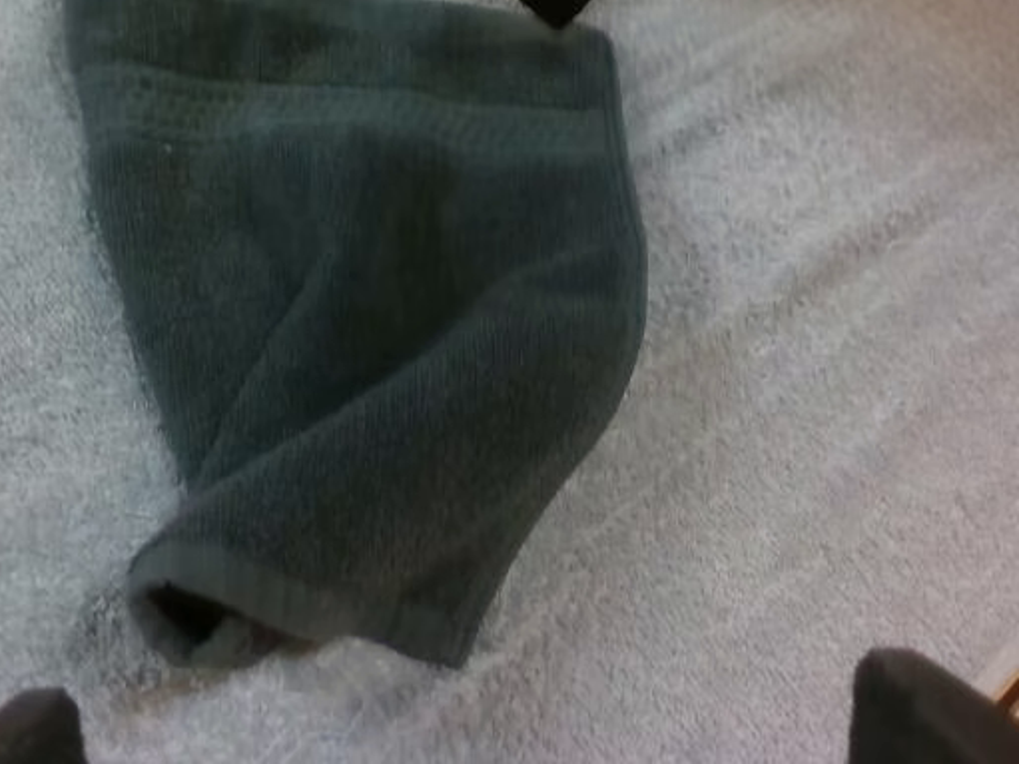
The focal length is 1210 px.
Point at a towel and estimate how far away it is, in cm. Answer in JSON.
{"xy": [365, 210], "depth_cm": 35.7}
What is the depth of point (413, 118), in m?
0.381
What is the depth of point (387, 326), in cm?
34.7
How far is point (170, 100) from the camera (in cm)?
37.1
